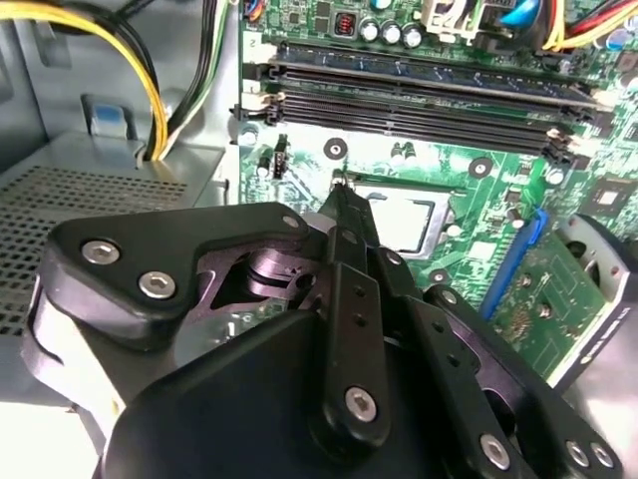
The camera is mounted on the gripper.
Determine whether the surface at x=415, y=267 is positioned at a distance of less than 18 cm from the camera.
No
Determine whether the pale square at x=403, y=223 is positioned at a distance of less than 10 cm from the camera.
No
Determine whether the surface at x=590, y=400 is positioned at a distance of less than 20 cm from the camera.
No
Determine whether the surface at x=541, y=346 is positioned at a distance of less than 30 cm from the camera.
Yes
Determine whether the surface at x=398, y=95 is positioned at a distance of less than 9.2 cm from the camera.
No
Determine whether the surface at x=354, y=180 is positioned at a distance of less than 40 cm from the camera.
Yes
